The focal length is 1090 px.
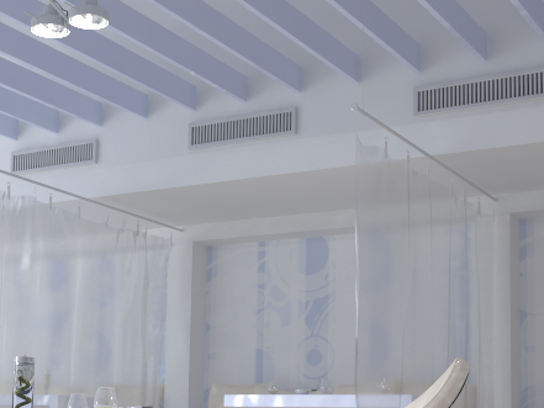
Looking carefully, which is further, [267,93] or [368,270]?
[267,93]

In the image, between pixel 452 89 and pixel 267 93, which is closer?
pixel 452 89

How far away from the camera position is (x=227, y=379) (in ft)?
24.6

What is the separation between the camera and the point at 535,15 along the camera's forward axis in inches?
208

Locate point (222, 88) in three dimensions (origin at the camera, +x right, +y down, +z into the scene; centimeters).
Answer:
(-28, -64, 619)

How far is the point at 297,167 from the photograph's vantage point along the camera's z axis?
618cm

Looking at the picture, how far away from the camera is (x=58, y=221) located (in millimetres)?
6473

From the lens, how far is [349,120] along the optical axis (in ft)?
20.0

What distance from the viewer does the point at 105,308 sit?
6.77 metres

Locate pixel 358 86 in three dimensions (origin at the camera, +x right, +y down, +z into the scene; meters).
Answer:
(0.46, -0.63, 6.10)

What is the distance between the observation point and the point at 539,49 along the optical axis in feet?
18.6

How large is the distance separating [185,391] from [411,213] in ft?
8.71

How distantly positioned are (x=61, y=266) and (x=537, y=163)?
2.74m

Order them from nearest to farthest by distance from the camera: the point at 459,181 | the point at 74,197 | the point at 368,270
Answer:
the point at 368,270
the point at 459,181
the point at 74,197

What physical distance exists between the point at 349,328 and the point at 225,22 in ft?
8.02

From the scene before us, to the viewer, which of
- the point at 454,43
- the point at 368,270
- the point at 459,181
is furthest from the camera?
the point at 459,181

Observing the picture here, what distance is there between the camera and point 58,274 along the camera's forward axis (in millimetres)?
6410

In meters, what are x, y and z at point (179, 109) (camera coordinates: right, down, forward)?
(-0.56, -0.57, 6.65)

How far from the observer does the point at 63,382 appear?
6309mm

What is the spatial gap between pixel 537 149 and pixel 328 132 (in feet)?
3.66

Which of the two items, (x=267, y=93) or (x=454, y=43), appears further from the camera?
(x=267, y=93)

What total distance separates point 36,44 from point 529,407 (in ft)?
11.5

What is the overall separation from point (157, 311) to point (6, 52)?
2.32 metres
